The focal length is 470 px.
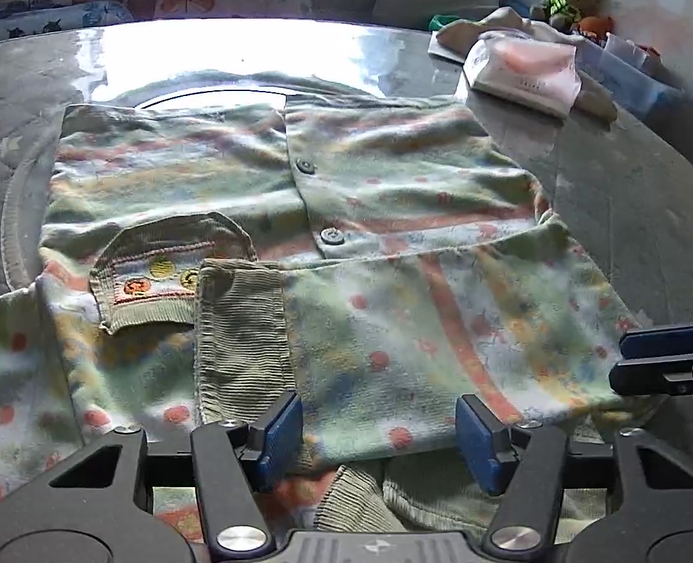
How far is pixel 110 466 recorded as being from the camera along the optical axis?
0.084 metres

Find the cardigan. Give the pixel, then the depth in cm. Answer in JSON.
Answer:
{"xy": [313, 238], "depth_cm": 25.2}

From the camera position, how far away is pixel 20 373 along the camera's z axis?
0.154 metres

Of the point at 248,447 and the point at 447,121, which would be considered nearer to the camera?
the point at 248,447

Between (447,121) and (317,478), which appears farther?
(447,121)

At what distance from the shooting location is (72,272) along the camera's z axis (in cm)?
19.8

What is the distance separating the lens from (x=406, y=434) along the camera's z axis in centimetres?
16.0

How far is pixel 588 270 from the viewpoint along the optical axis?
25.9 centimetres

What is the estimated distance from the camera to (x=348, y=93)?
0.401 m

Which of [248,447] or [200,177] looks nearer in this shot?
[248,447]

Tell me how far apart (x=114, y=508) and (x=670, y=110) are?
193.1 cm

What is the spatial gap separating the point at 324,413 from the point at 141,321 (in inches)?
3.31

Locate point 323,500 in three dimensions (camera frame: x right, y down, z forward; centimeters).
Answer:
(-0.8, 7.0, 13.8)

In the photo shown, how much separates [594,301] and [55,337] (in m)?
0.275

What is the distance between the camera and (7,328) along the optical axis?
16.3cm

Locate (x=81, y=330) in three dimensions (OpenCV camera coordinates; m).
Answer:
(-0.108, 0.019, 0.168)

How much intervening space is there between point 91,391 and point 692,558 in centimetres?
17.6

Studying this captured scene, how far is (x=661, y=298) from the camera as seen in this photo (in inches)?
10.98
